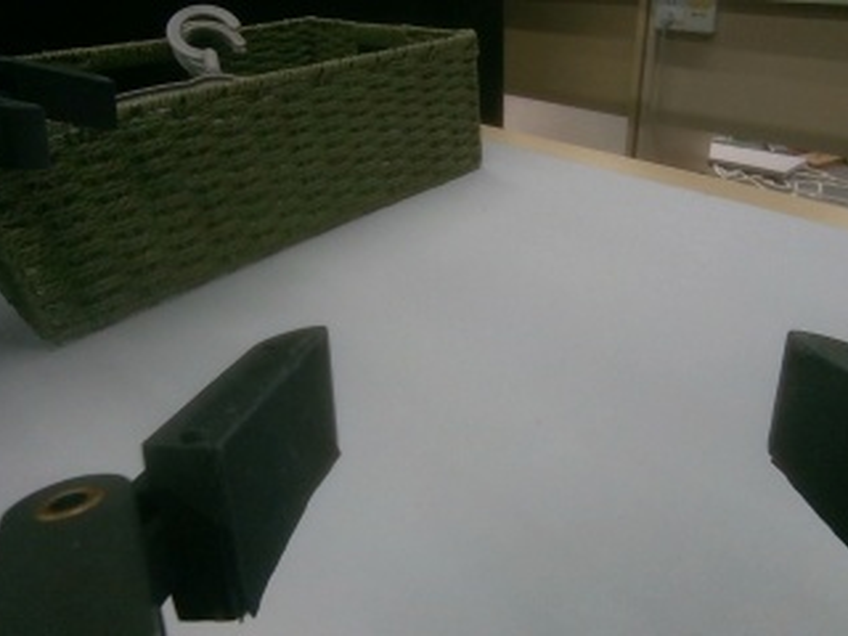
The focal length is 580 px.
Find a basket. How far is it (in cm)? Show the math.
Pixel: (237, 165)
Edge pixels: (190, 88), (261, 256)
Apparent span = √((261 - 190)² + (256 - 88)²) = 182 px
True span ≈ 11.7 cm
Depth = focal length · true span / apparent span = 580 · 11.7 / 182 = 37.3 cm
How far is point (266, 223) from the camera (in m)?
0.41
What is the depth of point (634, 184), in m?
0.51
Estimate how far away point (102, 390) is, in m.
0.30
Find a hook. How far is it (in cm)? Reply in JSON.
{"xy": [197, 59], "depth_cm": 51.2}
